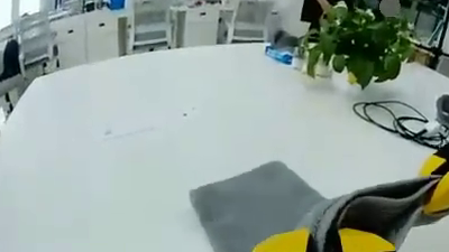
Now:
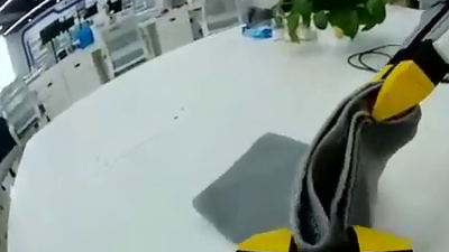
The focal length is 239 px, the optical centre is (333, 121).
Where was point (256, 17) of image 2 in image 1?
[282, 41]
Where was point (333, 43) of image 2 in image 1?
[345, 87]
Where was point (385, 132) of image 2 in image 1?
moved
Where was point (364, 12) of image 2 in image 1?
[380, 66]
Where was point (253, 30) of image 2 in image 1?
[275, 52]
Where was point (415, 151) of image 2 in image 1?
hidden
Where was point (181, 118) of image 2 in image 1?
[191, 116]
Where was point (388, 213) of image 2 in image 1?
out of view
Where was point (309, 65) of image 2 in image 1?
[318, 102]
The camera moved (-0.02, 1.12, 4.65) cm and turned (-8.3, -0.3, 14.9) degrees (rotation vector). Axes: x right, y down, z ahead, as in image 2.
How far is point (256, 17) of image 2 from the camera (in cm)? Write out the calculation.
In image 1: (282, 41)
Lens distortion: too large to triangulate
Depth ≈ 84.9 cm
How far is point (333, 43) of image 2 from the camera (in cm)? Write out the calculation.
In image 1: (345, 87)
Lens distortion: small
Without the rotation = (345, 87) rotated by (8.3, 0.3, -14.9) degrees = (333, 49)
Shift in y = 49 − 43 = 6 px, too small to triangulate
Depth ≈ 79.8 cm
